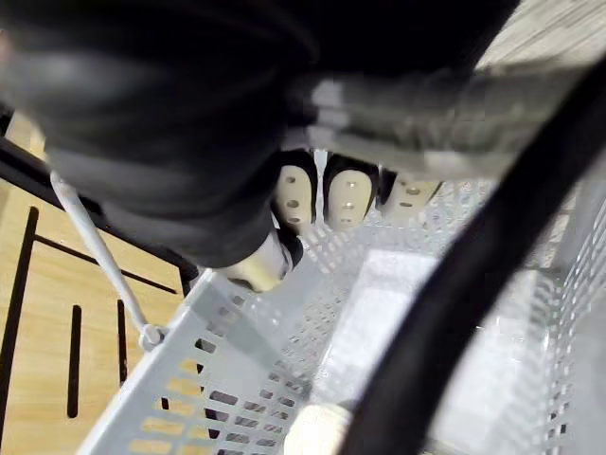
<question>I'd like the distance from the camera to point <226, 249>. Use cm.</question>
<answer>7.7cm</answer>
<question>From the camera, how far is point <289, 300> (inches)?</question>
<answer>11.9in</answer>
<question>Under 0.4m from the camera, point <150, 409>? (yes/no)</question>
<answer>Yes</answer>
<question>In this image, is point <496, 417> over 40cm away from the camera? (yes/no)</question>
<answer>No</answer>
